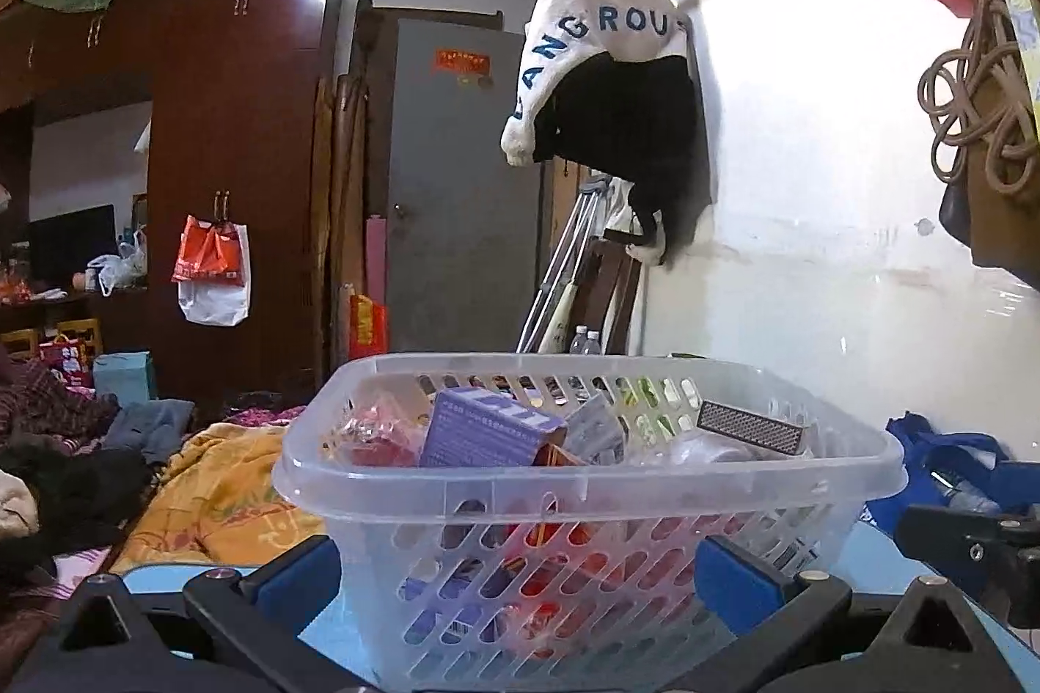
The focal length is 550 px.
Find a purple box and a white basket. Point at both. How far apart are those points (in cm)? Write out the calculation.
Purple box: pixel (477, 426), depth ≈ 24.0 cm
White basket: pixel (465, 588), depth ≈ 20.9 cm
Offset across the image ≈ 6.4 cm
Depth offset = 24.0 - 20.9 = 3.1 cm
Straight-line distance = sqrt(offset across the image^2 + depth offset^2) = sqrt(6.4^2 + 3.1^2) = 7.1 cm
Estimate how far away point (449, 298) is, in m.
2.623
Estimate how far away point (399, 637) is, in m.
0.222
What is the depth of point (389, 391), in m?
0.343
